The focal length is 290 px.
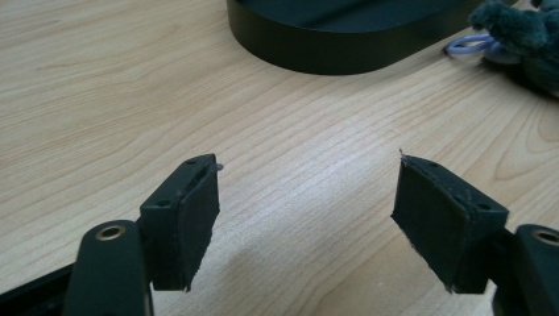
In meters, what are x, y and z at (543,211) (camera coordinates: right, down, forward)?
(0.123, 0.025, 0.133)

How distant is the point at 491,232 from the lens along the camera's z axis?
66 mm

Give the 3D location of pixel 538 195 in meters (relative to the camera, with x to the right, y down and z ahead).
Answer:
(0.125, 0.018, 0.137)

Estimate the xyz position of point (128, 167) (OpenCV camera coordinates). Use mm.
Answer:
(-77, 5, 144)

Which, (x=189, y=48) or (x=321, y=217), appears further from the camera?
(x=189, y=48)

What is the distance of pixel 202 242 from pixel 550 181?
16.9 centimetres

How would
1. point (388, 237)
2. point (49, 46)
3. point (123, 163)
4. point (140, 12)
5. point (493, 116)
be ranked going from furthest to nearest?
point (140, 12) → point (49, 46) → point (493, 116) → point (123, 163) → point (388, 237)

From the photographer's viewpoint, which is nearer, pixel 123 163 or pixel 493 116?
pixel 123 163

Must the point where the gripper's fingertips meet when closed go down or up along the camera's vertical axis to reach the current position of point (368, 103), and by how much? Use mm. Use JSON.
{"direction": "up", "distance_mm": 41}

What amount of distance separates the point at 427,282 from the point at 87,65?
23.4 centimetres

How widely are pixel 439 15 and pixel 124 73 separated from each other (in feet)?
0.699

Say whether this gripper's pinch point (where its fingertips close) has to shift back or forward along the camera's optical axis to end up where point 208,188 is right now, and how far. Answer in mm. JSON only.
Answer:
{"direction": "back", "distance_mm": 25}

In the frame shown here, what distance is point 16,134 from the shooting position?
156 millimetres

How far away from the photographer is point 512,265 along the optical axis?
2.42 inches

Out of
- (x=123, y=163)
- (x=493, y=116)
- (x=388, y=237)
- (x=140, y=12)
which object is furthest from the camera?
(x=140, y=12)

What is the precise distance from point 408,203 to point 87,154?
15.4 centimetres

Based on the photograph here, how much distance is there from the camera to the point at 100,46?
0.205 metres

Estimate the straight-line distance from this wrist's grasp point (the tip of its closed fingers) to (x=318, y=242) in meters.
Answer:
0.031

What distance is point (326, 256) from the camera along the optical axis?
12.0cm

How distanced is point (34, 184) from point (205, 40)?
0.140 meters

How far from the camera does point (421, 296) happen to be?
0.111 m

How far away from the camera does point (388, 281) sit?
0.375 ft

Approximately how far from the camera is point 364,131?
16.1 cm

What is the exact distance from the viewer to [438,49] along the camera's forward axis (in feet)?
0.678

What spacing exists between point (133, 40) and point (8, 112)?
0.296 feet

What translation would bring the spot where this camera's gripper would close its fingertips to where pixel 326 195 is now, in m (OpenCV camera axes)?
(0.013, 0.010, 0.023)

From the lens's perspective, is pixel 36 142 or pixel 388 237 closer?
pixel 388 237
